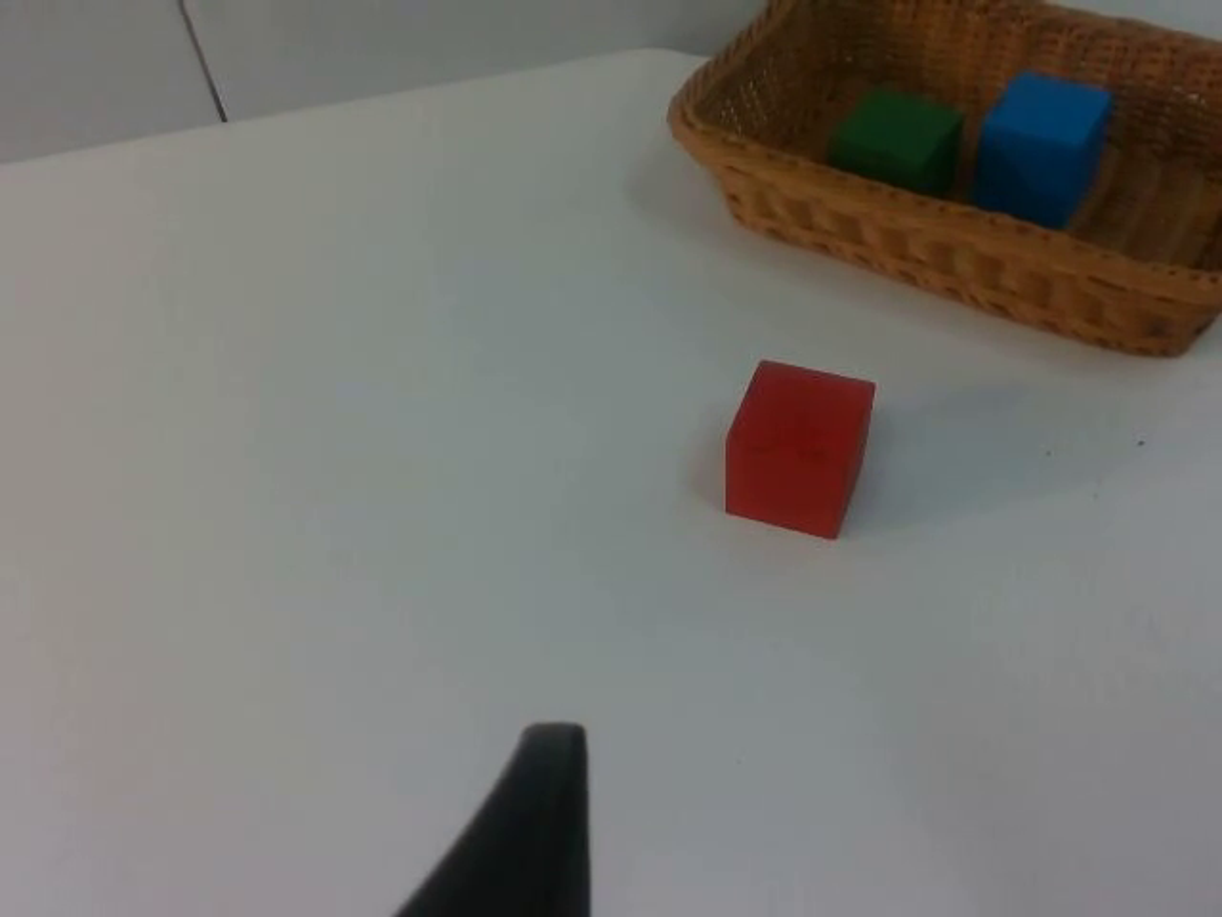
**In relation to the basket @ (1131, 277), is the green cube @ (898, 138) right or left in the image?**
left

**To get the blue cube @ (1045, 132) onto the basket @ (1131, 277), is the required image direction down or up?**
down

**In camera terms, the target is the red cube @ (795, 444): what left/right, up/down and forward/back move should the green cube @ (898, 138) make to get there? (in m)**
left by 0.065 / down by 0.150 / back by 0.106

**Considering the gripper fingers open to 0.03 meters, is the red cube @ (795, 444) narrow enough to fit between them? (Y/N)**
N

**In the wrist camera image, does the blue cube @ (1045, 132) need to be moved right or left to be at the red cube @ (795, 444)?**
left

